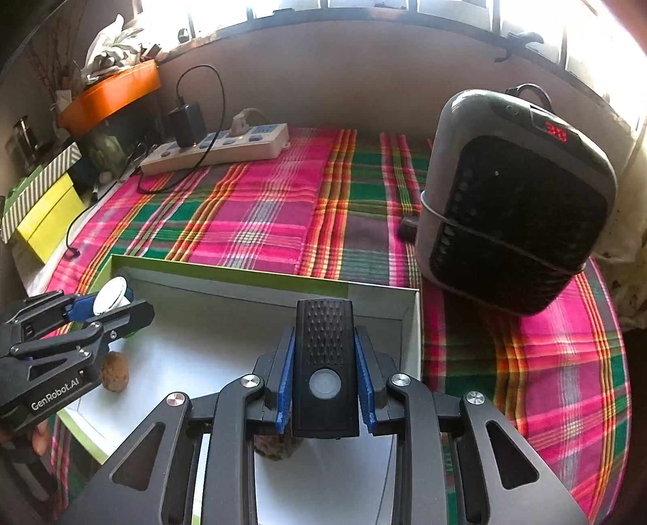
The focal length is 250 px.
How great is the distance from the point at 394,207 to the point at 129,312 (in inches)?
9.11

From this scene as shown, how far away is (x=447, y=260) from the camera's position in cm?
13.4

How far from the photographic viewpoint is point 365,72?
0.297 metres

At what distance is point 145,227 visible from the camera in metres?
0.235

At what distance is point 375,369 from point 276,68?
45.9 centimetres

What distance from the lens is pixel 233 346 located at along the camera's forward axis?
0.481 feet

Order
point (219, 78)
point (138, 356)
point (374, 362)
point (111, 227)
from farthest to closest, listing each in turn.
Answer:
point (219, 78)
point (111, 227)
point (138, 356)
point (374, 362)

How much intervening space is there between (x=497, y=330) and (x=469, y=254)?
67 millimetres

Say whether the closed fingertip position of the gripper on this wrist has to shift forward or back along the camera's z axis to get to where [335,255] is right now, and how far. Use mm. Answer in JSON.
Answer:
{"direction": "forward", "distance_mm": 61}

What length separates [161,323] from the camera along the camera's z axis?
0.516 feet

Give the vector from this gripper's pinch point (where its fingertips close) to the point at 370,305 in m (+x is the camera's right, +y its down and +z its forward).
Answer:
(0.027, -0.017, 0.010)

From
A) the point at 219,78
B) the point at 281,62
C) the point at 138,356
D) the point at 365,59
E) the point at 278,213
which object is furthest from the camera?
the point at 219,78

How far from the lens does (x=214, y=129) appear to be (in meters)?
0.419

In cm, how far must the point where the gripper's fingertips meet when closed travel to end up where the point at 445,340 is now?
8.0

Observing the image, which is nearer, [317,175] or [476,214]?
[476,214]

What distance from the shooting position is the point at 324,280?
131 mm

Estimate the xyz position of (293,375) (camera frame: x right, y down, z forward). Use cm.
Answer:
(-1.1, 4.2, 9.4)

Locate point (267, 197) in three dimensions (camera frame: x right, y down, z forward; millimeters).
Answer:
(-56, -75, 244)

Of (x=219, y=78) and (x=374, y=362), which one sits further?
(x=219, y=78)

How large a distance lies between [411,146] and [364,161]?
92 millimetres

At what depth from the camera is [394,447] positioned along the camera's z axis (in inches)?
4.03

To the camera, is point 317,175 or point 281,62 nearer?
point 317,175

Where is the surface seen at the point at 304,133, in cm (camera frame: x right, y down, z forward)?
(-2.7, -21.6, 34.9)

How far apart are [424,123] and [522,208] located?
0.334 meters

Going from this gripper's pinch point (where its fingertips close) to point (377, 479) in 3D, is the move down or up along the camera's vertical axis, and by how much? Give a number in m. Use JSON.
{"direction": "down", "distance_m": 0.073}

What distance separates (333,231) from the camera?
0.205m

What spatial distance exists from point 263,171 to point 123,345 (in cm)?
24.0
